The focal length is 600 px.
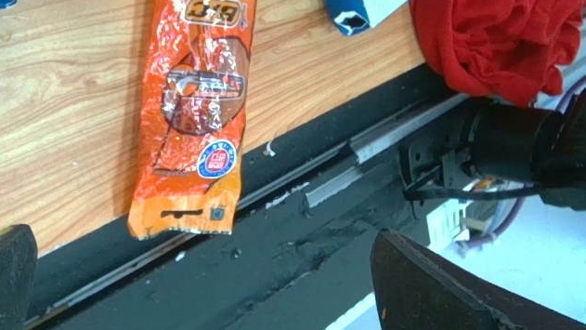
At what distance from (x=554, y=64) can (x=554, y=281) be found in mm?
287

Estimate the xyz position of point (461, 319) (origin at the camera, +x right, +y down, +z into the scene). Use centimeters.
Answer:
(2.7, 2.5, 10.2)

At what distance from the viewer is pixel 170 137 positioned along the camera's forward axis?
0.309m

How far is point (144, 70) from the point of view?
0.992ft

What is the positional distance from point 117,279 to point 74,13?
0.147 m

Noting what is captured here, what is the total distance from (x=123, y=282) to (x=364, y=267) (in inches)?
8.09

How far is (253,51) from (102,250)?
147 mm

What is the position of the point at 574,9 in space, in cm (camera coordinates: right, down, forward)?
(26.0, -14.6, 60.6)

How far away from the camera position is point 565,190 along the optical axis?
1.476 ft

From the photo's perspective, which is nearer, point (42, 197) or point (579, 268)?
point (42, 197)

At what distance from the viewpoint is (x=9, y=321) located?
4.82 inches

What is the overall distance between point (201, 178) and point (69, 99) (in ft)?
0.274

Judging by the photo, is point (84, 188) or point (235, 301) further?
point (235, 301)

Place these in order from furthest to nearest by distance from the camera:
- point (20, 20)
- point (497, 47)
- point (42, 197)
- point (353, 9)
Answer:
point (497, 47), point (353, 9), point (42, 197), point (20, 20)

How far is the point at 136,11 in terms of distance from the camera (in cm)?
30.3

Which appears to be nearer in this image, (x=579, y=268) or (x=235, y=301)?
(x=235, y=301)

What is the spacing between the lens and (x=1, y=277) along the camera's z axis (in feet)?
0.382

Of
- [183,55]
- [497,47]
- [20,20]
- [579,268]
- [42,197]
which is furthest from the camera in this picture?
[579,268]

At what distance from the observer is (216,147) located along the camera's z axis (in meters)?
0.325

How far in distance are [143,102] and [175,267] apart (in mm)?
104

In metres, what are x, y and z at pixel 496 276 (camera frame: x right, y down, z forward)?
(0.199, 0.111, 0.635)

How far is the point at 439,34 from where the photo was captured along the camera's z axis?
451 millimetres

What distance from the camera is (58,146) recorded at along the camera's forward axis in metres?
0.286
